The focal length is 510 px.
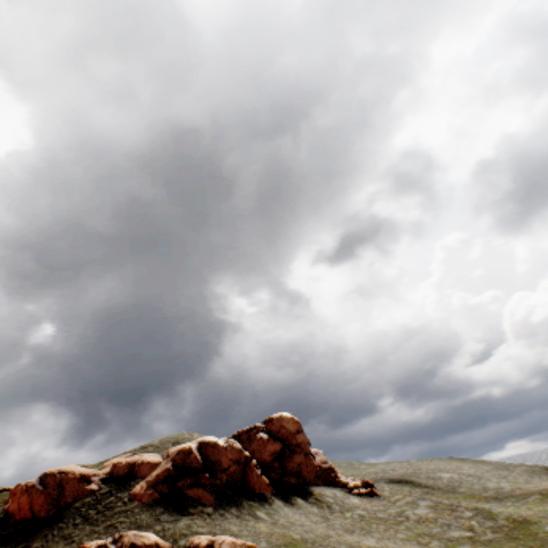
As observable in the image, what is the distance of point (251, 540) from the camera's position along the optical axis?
32131 millimetres

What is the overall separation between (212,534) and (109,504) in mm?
10351

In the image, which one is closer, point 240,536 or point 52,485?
point 240,536

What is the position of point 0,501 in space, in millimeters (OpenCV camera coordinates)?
(-25780, 21888, 43438)

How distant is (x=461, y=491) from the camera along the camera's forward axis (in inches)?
2481

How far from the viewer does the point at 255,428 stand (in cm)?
5111

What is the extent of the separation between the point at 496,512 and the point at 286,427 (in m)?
20.2

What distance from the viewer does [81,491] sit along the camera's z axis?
132 ft

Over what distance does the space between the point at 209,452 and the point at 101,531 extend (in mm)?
10591

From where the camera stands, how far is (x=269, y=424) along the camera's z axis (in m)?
51.4

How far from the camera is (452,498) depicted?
200 ft

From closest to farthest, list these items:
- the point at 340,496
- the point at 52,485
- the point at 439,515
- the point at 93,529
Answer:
the point at 93,529
the point at 52,485
the point at 439,515
the point at 340,496

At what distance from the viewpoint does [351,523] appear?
1581 inches

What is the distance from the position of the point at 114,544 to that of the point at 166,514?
16.9 ft

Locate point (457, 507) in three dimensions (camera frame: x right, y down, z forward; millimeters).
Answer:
(16375, 21697, 44525)

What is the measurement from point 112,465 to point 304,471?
18.8 metres

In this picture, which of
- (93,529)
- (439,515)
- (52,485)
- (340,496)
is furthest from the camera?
(340,496)

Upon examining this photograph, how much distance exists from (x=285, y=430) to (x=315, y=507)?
9.76m

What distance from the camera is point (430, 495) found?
6292cm

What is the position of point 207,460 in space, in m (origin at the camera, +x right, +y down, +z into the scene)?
(-5.76, 16.45, 41.14)

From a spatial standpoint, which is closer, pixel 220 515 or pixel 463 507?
pixel 220 515

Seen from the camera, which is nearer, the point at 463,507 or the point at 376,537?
the point at 376,537

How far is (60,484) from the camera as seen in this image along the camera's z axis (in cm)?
4027
